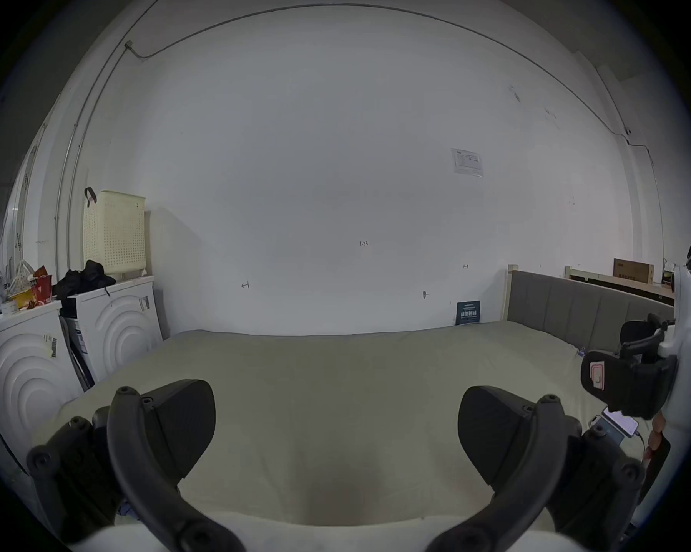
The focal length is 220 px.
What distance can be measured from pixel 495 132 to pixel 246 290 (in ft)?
6.30

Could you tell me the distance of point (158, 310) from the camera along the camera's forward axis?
107.7 cm

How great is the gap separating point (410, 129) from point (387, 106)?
19.9 cm

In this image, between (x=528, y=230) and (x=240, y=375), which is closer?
(x=240, y=375)

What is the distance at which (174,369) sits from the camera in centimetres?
63.5

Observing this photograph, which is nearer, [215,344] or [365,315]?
[215,344]

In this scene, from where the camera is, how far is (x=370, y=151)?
1.06 metres

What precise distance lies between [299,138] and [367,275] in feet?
2.78

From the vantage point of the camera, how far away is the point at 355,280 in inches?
44.53

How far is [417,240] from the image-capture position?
3.704 feet

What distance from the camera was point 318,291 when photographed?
1126mm

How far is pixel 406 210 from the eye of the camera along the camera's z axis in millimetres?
1109

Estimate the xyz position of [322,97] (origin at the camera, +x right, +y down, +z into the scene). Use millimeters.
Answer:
(-124, -1051, 998)

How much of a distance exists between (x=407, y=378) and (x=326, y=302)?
1.967 ft

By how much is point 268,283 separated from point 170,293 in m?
0.69

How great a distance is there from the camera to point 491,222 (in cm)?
114.1

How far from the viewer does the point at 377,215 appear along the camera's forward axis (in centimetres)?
110.3

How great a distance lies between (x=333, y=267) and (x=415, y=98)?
1.19 m

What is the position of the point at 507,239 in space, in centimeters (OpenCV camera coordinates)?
(105.3, -24.7, 115.7)

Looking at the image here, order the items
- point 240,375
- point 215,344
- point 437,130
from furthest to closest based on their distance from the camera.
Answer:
point 437,130 → point 215,344 → point 240,375

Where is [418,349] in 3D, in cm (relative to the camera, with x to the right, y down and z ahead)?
(31.8, 31.7, 87.9)

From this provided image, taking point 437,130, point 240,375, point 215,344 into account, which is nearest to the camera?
point 240,375
